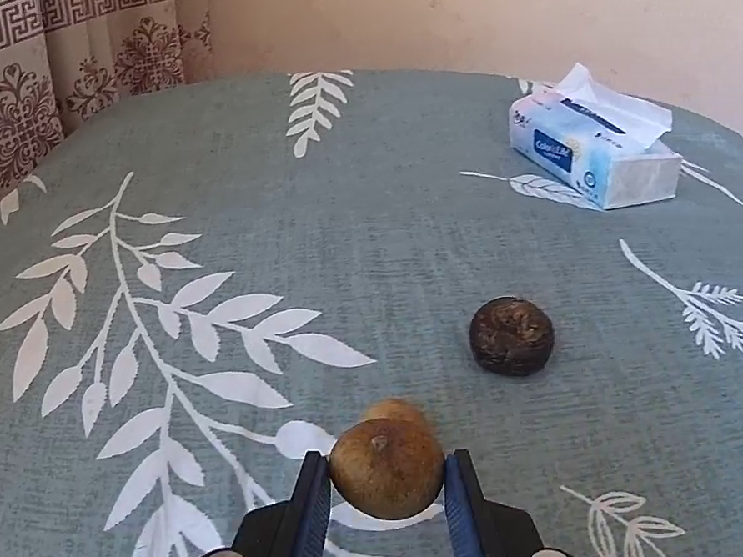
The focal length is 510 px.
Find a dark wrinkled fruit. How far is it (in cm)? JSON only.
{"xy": [509, 332], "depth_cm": 22.4}
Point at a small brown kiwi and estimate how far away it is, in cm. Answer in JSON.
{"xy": [384, 464], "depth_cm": 11.5}
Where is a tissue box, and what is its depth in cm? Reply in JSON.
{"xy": [565, 137], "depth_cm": 35.1}
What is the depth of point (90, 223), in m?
0.304
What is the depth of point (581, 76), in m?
0.386
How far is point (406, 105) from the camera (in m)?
0.447
